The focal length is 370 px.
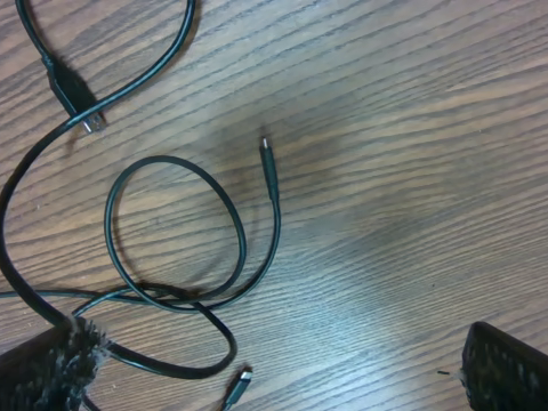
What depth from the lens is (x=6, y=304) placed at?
0.270 metres

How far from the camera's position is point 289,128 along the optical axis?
232 mm

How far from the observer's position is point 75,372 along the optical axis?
0.089 m

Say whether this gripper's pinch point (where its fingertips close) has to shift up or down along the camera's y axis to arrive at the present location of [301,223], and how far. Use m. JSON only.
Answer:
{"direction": "up", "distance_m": 0.023}

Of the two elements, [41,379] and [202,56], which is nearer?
[41,379]

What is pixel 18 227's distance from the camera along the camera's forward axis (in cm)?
25.4

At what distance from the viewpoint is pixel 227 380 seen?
282mm

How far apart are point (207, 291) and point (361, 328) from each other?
0.114 metres

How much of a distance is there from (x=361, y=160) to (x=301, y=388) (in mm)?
179

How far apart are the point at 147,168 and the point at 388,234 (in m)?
0.165

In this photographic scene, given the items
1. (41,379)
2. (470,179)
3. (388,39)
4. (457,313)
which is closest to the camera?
(41,379)

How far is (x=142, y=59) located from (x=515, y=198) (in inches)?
9.97

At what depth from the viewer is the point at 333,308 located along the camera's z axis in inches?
10.38

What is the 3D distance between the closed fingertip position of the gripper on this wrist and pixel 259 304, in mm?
174

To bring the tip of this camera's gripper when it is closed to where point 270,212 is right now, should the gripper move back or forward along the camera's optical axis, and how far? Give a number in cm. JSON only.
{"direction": "forward", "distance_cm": 15.1}

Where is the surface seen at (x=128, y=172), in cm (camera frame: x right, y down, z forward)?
(-9.4, -2.1, 24.1)

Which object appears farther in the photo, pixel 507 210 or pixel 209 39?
pixel 507 210

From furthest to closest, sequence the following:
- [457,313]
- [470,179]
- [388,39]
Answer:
[457,313] > [470,179] > [388,39]

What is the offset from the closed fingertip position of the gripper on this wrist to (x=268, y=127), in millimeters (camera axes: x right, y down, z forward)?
(-6, -83, 137)

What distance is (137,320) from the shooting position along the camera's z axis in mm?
270

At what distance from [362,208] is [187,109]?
128 millimetres

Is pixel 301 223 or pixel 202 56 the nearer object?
pixel 202 56

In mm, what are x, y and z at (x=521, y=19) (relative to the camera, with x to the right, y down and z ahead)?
(146, -109, 211)

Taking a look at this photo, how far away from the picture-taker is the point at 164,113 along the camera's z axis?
0.232 meters

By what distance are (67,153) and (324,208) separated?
0.555 ft

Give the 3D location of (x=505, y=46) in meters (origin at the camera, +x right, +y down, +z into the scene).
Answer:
(0.138, -0.095, 0.215)

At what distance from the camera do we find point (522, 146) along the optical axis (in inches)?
9.05
